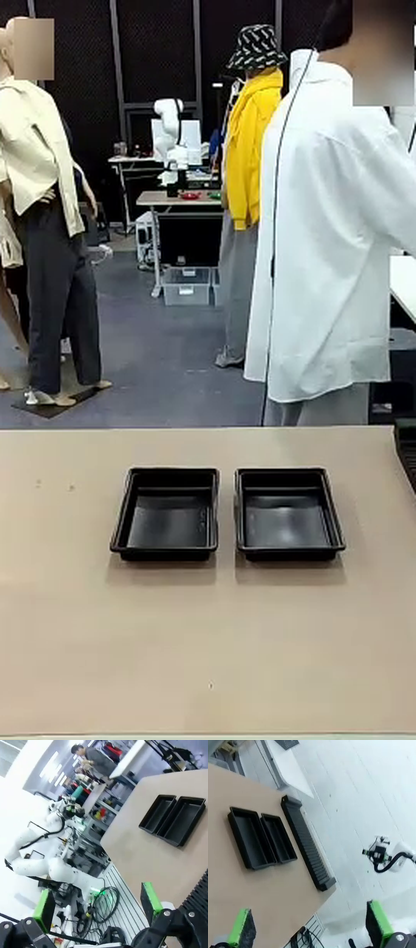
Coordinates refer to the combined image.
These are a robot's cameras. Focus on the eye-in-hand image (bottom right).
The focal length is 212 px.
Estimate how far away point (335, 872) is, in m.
2.148
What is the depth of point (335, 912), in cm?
214.5
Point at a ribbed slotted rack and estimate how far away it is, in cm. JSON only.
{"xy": [308, 849], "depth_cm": 99.5}
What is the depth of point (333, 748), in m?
2.187
